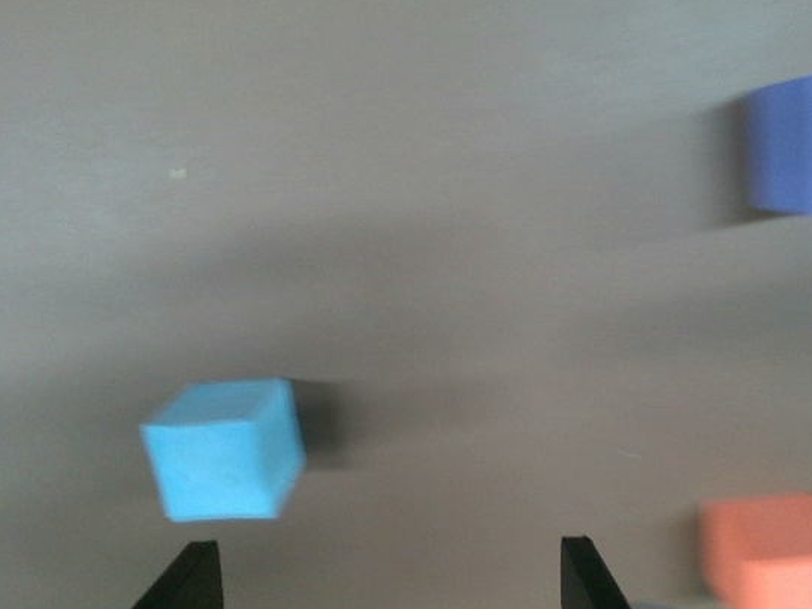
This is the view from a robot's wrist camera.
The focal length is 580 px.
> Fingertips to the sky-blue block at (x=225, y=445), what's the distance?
169 mm.
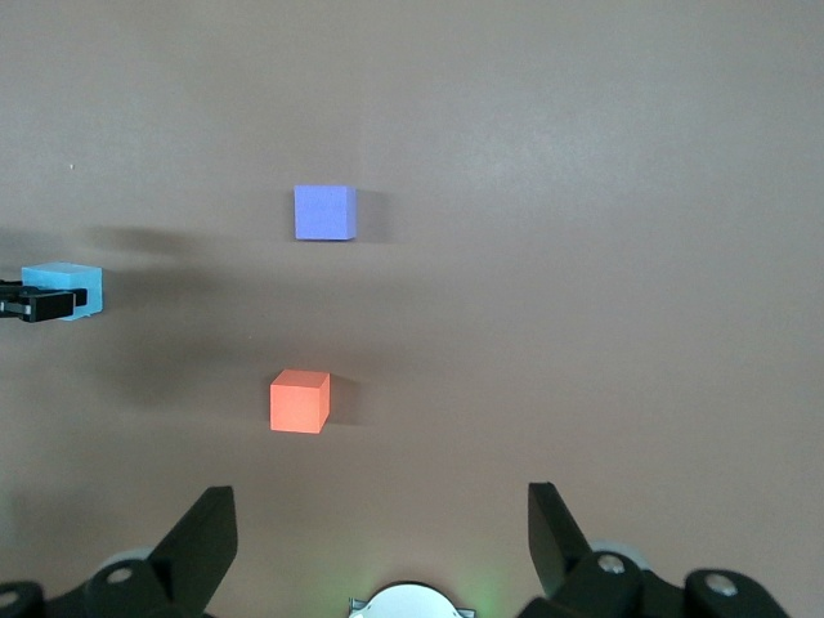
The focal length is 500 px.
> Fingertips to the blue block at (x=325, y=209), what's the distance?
438 mm.
